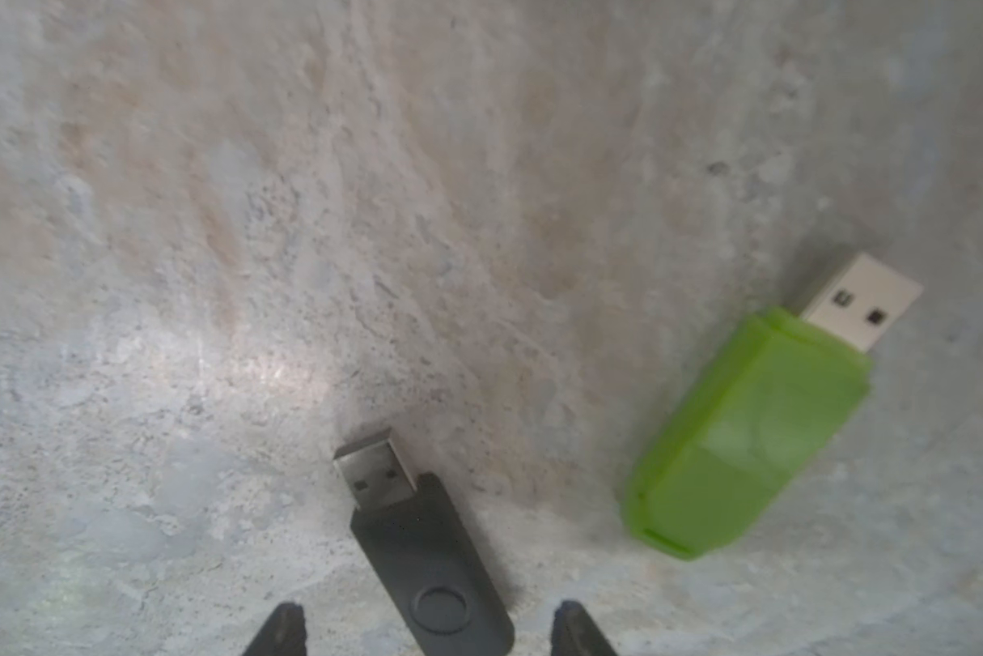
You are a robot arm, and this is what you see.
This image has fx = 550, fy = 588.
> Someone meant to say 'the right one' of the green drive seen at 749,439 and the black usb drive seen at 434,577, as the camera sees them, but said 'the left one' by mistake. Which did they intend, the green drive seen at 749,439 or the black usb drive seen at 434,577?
the green drive
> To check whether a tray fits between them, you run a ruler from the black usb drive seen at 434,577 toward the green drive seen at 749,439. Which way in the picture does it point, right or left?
right
